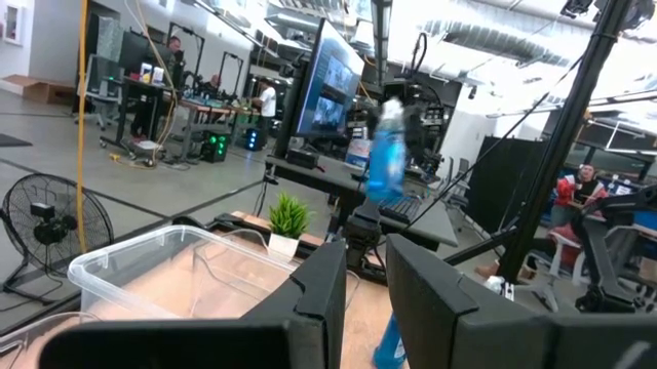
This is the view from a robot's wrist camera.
[request] depth from camera for point (276, 36)
Measure in metres. Round it.
[reply] 5.5 meters.
[request] Tell me which of point (14, 170) and point (515, 98) is more distant from the lens.
[reply] Point (515, 98).
[request] Who is nearer to the camera, point (155, 278) or point (26, 119)?
[reply] Point (155, 278).
[request] does point (48, 81) sit further than 4 meters away from the lens
Answer yes or no.
[reply] Yes.
[request] I'd like the distance from the camera to point (97, 158). Measure in metres. Round it.
[reply] 3.9 meters.
[request] Estimate, in the real 3D scene, the distance from point (26, 119) to point (155, 278). Measure in metres. Round it.
[reply] 5.8 meters.
